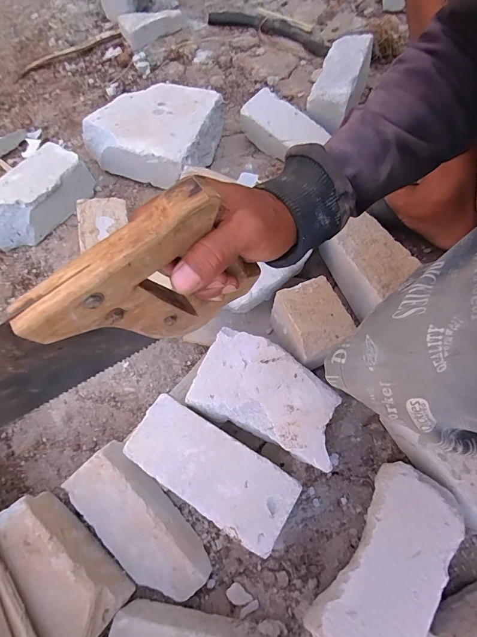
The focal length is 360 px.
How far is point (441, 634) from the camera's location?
351 millimetres

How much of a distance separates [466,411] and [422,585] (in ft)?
0.785

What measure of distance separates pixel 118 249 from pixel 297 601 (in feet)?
1.482

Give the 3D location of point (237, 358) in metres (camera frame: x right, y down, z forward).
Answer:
(-0.002, 0.051, 0.453)

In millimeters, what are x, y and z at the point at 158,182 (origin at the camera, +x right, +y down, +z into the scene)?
(-148, -252, 662)

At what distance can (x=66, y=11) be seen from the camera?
909 millimetres

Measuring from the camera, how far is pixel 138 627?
1.178 ft

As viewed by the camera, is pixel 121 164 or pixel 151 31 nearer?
pixel 121 164

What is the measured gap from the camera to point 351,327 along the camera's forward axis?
1.486ft

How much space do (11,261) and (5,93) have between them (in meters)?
0.500

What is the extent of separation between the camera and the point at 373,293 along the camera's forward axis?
0.476m

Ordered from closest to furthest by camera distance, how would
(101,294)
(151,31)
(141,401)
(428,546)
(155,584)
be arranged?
(101,294), (428,546), (155,584), (141,401), (151,31)

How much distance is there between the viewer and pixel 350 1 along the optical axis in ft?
3.049

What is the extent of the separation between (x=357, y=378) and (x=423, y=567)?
0.796 feet

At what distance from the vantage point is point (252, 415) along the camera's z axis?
1.405ft

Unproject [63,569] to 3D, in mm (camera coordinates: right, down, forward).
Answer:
(-176, 252, 360)

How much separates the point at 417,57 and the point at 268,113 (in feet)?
1.358

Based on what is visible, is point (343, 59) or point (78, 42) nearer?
point (343, 59)

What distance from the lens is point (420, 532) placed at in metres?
0.372

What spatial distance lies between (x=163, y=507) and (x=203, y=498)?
0.254ft

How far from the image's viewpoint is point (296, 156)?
0.880ft

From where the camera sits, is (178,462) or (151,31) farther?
(151,31)

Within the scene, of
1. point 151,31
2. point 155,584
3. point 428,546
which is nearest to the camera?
point 428,546
